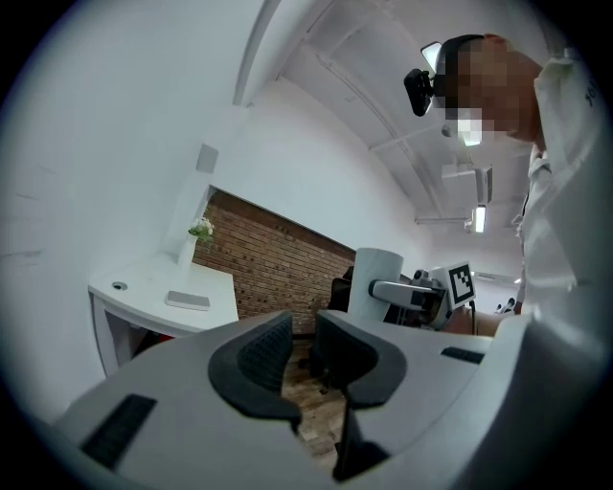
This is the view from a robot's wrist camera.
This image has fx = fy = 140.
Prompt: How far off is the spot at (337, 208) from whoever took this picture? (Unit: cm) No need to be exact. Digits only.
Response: 168

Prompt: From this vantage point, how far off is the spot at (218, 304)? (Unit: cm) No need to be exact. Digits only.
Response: 58

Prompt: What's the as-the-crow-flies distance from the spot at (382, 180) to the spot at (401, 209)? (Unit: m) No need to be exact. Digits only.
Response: 0.79

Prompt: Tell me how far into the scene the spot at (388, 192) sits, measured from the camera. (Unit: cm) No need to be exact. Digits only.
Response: 220

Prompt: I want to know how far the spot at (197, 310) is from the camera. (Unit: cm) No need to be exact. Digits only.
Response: 45

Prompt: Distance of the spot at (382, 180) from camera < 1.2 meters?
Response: no

